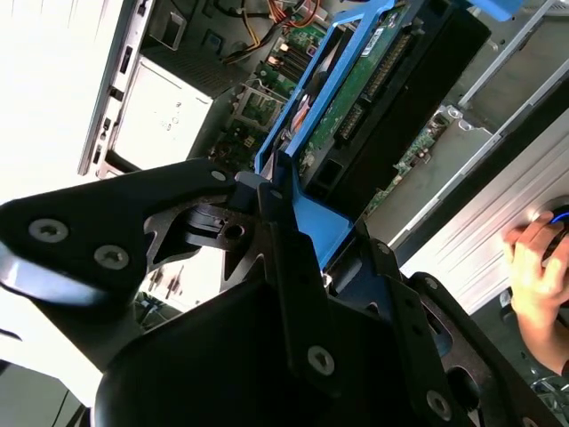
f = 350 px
the spot at pixel 169,69 depth (from camera): 0.336 m.
closest between the spot at pixel 421,159 and the spot at pixel 360,79: The spot at pixel 360,79.
nearer of the spot at pixel 59,397 and the spot at pixel 52,217: The spot at pixel 52,217.
far object the spot at pixel 214,112 vs the spot at pixel 550,277: The spot at pixel 550,277.
